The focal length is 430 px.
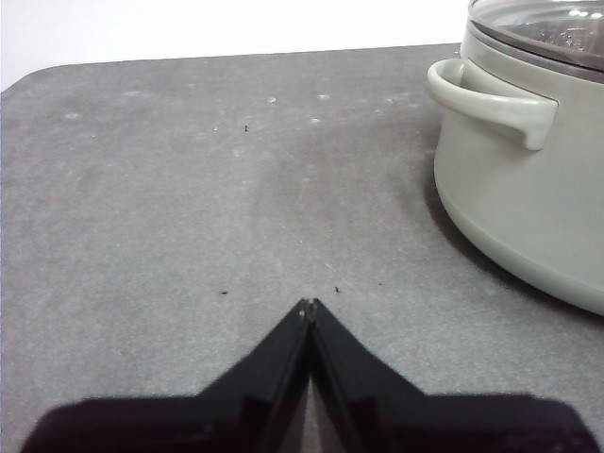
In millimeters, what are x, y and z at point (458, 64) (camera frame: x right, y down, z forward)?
(85, -93, 246)

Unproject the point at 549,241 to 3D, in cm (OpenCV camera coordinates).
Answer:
(12.4, 0.7, 22.3)

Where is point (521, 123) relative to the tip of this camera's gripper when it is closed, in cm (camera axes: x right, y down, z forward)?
(9.6, -7.7, 7.5)

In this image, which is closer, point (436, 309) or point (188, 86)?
point (436, 309)

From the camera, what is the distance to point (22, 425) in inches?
8.25

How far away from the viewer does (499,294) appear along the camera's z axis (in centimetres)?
26.8

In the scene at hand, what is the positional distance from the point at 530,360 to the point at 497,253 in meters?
0.062

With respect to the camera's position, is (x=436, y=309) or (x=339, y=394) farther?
(x=436, y=309)

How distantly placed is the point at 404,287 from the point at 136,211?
0.727 feet

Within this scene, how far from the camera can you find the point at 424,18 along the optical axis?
0.695 m

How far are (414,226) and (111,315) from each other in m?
0.218

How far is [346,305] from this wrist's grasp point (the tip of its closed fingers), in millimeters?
145

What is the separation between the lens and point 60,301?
27.4 cm

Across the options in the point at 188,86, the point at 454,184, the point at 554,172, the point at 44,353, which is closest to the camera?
the point at 554,172

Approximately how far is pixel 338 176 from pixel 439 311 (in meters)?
0.170

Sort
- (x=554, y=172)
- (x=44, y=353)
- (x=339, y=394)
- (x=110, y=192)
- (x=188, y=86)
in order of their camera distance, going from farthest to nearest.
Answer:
(x=188, y=86), (x=110, y=192), (x=44, y=353), (x=554, y=172), (x=339, y=394)

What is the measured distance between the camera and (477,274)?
0.284 metres

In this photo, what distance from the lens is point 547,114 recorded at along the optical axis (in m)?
0.195

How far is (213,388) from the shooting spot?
8.2 centimetres

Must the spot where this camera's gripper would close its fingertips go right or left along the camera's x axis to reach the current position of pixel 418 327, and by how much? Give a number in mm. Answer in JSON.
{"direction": "right", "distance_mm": 63}

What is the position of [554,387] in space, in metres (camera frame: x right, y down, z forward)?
(0.124, 0.081, 0.218)

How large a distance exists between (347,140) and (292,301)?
229 mm

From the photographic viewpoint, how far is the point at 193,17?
26.22 inches

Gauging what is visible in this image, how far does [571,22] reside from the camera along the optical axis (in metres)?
0.333

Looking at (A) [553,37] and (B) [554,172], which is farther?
(A) [553,37]

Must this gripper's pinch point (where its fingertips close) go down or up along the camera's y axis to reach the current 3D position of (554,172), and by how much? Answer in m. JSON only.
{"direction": "up", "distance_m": 0.056}

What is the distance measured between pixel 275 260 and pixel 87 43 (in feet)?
1.923
